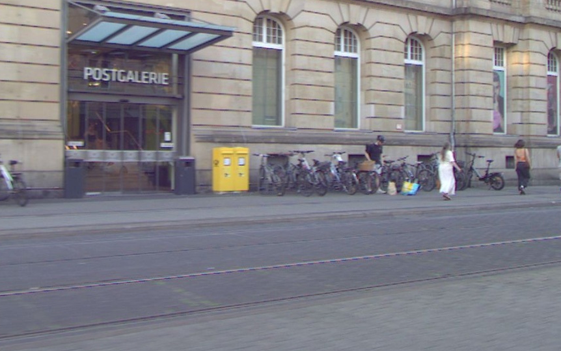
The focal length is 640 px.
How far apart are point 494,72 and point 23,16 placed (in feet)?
62.6

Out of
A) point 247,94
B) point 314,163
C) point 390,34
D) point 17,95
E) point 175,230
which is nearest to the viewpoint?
point 175,230

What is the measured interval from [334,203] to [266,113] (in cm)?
700

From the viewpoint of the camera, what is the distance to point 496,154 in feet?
85.1

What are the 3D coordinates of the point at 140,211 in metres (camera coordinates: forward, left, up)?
(12.22, 2.72, -0.68)

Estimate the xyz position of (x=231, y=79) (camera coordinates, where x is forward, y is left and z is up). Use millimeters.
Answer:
(19298, 1523, 2815)

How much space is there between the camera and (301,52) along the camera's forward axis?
829 inches

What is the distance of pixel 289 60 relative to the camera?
20838mm

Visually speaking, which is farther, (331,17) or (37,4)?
(331,17)

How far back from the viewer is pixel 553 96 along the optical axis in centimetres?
2905

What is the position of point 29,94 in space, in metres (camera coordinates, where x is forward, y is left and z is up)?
(15.53, 6.37, 1.97)

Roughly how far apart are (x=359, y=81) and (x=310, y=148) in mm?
3587

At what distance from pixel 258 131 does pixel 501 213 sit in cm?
779

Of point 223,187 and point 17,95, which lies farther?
point 223,187

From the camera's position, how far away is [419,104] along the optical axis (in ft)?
82.7

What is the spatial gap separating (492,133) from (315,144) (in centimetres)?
861

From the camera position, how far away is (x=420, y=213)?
14.5 metres

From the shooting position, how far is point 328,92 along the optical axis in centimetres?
2177

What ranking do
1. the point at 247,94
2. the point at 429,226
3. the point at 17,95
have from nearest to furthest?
the point at 429,226, the point at 17,95, the point at 247,94

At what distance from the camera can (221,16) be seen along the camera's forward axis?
62.3ft

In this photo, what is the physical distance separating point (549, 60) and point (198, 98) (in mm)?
17425

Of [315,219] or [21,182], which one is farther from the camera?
[21,182]

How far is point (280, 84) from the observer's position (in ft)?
69.2
